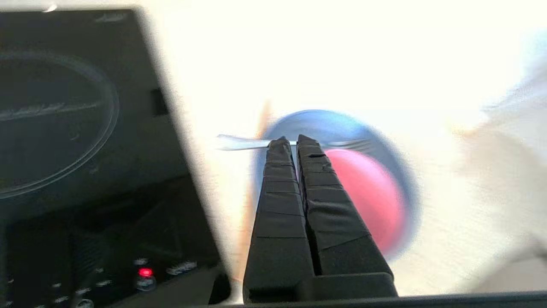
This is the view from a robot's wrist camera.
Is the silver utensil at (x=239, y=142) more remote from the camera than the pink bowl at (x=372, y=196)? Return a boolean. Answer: true
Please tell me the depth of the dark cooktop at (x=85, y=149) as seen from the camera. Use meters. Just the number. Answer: 0.291
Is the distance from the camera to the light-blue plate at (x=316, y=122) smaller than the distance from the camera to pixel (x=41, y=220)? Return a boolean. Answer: false
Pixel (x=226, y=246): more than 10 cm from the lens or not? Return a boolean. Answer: true
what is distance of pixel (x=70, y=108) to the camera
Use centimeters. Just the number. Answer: 31.3
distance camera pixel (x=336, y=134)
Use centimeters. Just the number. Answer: 35.4
